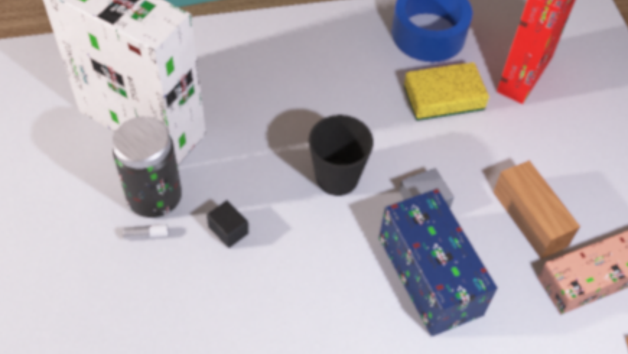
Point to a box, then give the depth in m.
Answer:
(543, 23), 0.955 m

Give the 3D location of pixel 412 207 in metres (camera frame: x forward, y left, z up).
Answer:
(0.901, -0.105, -0.032)

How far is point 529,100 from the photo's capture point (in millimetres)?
1078

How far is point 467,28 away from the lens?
1083mm

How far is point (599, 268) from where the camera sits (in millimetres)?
905

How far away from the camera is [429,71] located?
1.061 metres

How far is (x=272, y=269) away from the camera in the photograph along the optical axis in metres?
0.934

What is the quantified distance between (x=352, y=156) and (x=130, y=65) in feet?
0.939

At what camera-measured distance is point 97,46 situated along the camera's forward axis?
0.888m

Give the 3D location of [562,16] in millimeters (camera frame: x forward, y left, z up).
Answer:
(983, -292, 189)

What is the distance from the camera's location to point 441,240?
0.880m

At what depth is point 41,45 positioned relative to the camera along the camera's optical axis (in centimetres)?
110.2
